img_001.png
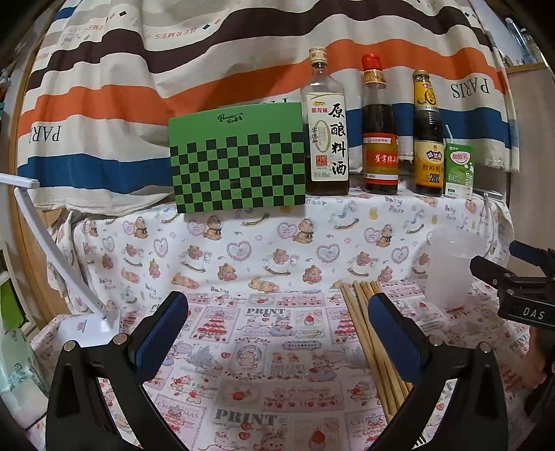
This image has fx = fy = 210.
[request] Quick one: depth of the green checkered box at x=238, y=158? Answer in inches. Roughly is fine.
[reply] It's about 10 in away.
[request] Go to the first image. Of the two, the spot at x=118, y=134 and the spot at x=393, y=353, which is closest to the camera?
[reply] The spot at x=393, y=353 is the nearer one.
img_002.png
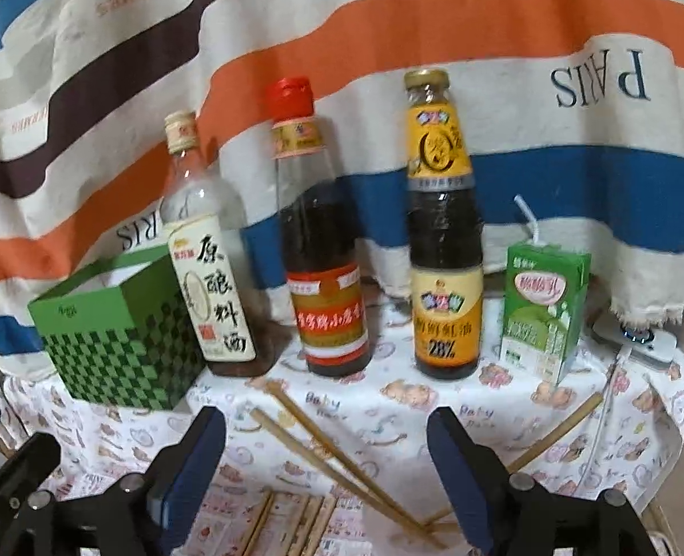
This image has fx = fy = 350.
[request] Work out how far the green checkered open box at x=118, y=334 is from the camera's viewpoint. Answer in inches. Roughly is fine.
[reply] It's roughly 10 in from the lens.
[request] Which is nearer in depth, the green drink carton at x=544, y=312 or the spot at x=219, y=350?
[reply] The green drink carton at x=544, y=312, by the look of it.
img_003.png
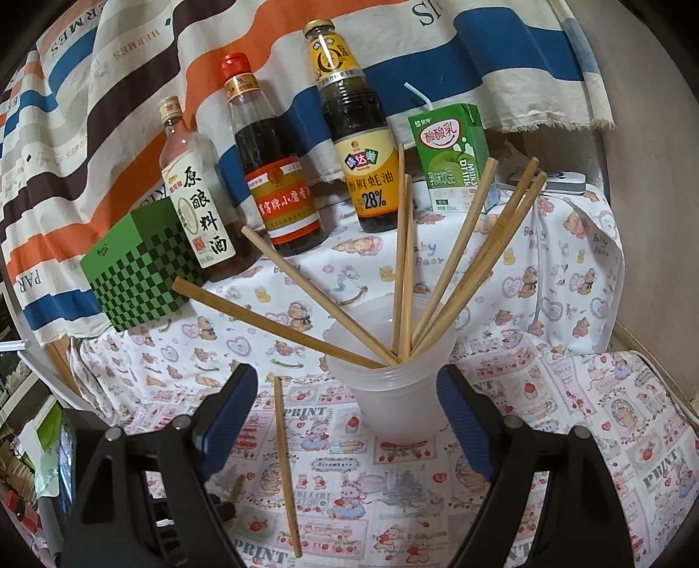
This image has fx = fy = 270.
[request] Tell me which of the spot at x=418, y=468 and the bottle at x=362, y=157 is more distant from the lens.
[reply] the bottle at x=362, y=157
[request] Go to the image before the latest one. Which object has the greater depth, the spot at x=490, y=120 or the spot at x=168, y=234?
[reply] That's the spot at x=168, y=234.
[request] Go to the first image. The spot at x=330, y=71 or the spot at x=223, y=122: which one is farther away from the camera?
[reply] The farther one is the spot at x=330, y=71.
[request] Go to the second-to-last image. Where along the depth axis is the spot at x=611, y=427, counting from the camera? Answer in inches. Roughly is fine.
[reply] Looks like 9 in.
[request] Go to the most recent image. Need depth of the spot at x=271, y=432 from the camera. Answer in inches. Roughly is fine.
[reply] It's roughly 10 in from the lens.
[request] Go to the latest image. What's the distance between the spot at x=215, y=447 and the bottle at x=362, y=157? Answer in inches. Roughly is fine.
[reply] approx 9 in
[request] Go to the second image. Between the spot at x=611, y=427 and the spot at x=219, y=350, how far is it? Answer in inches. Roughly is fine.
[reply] Best guess: 15 in.
